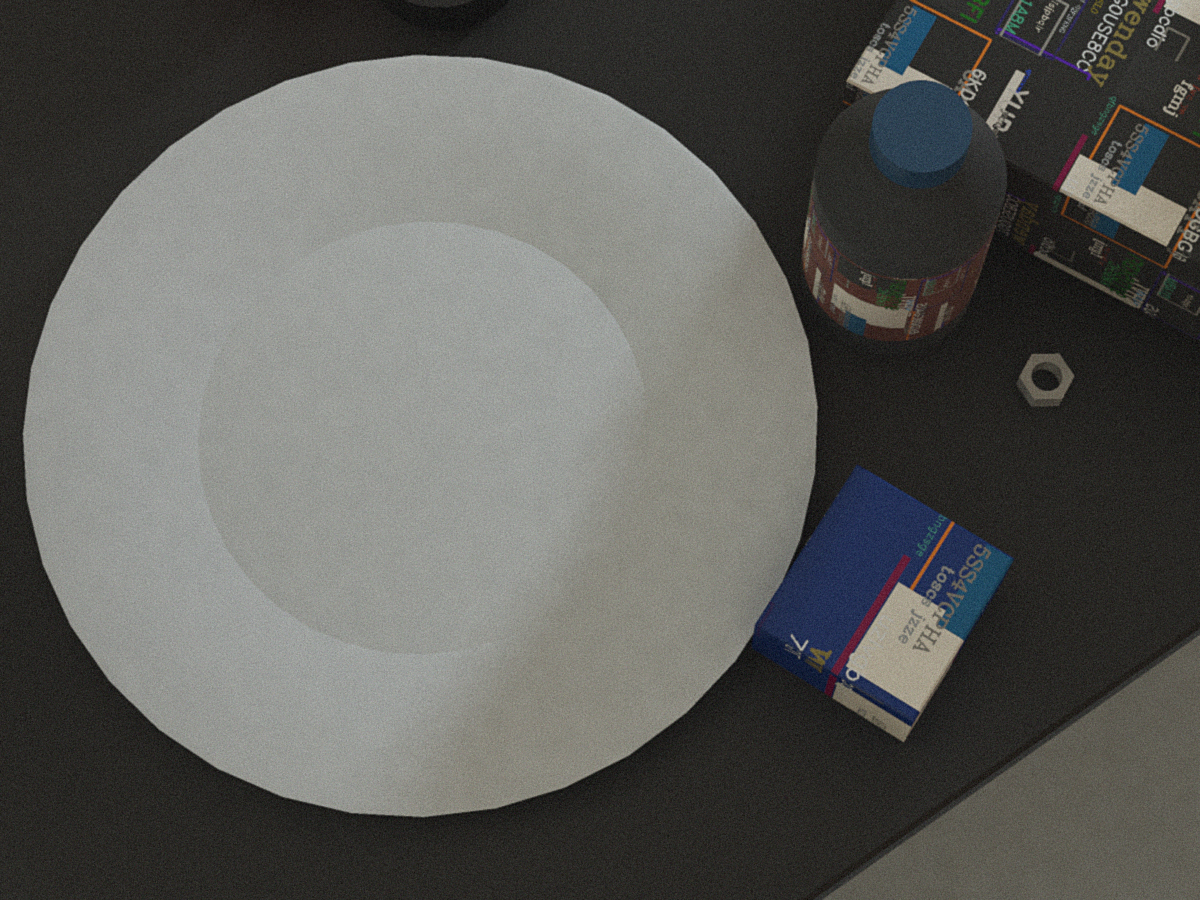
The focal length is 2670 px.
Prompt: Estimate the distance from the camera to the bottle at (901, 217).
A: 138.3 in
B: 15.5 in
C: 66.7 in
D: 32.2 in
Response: D

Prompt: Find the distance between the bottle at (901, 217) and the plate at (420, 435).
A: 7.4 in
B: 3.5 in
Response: A

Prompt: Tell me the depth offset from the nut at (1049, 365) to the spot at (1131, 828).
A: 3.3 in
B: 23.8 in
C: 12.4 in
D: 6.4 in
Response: B

